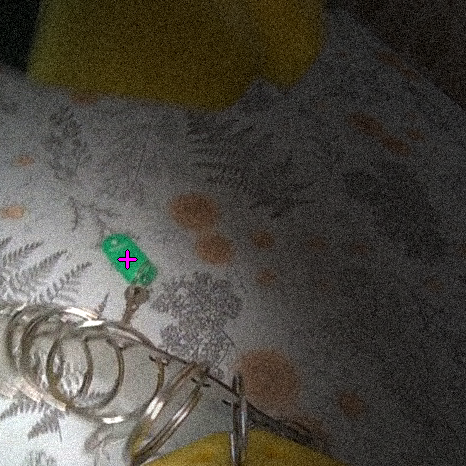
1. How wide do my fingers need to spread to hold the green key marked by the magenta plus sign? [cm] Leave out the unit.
2.1
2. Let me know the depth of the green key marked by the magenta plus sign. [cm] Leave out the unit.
30.7
